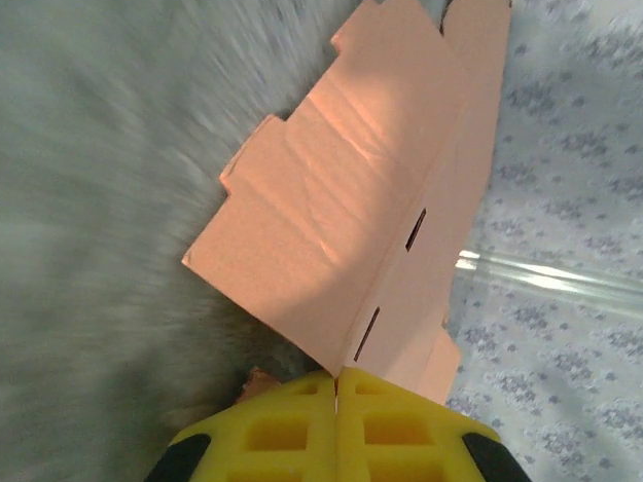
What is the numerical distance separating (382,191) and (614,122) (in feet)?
1.490

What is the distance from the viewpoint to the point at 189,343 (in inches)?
2.96

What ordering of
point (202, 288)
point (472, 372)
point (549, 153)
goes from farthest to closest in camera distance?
point (472, 372), point (549, 153), point (202, 288)

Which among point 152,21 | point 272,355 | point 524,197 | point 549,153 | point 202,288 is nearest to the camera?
point 152,21

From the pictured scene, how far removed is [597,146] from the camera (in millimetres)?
457

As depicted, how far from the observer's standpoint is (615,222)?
20.92 inches

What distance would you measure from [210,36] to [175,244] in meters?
0.034

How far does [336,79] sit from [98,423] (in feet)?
0.269

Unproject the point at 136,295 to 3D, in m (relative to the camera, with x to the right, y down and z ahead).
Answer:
(-0.029, 0.008, 0.062)

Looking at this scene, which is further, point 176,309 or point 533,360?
point 533,360

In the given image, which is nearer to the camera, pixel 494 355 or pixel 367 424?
pixel 367 424

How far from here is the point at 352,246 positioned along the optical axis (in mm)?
98

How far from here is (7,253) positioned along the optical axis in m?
0.045

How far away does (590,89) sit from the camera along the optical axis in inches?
16.19

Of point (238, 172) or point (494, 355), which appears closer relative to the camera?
point (238, 172)

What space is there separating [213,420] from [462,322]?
648 millimetres

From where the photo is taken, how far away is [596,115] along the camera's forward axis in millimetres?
430

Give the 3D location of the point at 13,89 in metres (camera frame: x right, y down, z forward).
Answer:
(-0.033, -0.016, 0.043)

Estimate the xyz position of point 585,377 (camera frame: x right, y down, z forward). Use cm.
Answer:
(37.5, 19.4, 56.2)

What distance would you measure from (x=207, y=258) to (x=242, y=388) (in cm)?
4.0

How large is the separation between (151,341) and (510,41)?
45.7 cm

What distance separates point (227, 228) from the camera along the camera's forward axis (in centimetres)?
7.3

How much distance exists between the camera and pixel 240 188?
0.075m
